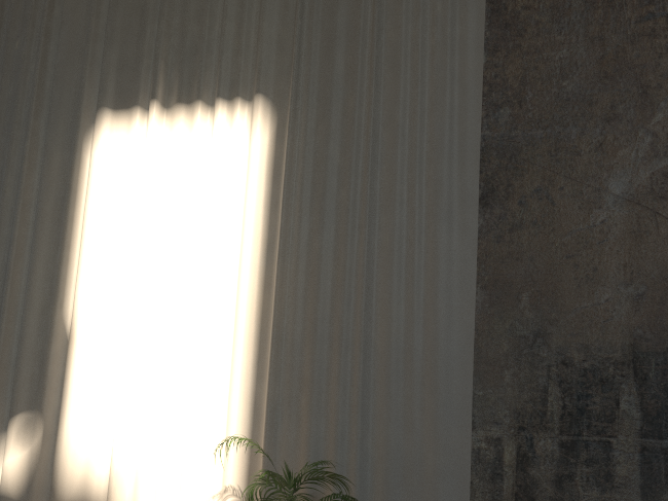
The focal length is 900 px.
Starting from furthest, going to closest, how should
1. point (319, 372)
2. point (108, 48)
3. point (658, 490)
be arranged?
point (108, 48) → point (319, 372) → point (658, 490)

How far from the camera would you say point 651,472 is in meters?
6.40

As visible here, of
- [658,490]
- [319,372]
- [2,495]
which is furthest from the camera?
[2,495]

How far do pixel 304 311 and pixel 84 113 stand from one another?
9.91 feet

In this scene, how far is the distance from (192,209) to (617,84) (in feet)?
11.8

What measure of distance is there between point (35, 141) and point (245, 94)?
221cm

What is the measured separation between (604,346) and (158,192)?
158 inches

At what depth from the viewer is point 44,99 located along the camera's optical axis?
8.80m

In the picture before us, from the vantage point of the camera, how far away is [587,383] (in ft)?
21.9

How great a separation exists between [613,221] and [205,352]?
11.1 ft

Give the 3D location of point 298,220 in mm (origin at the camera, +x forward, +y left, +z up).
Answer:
(7560, 299, 244)

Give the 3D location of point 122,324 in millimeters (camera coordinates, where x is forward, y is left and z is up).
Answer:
(7879, 1872, -655)

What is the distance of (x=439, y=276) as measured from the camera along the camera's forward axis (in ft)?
23.1

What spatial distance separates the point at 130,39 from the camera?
860 centimetres

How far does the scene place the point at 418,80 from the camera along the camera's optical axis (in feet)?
24.8

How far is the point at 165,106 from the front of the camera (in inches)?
328

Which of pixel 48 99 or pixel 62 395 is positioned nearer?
pixel 62 395

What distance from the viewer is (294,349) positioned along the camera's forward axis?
286 inches

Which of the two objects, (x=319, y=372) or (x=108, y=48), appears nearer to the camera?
(x=319, y=372)

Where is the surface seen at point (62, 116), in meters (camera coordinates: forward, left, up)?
(8.61, 2.61, 1.28)

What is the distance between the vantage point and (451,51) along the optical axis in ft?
24.7

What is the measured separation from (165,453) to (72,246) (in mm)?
2190

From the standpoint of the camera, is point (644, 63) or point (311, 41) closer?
point (644, 63)
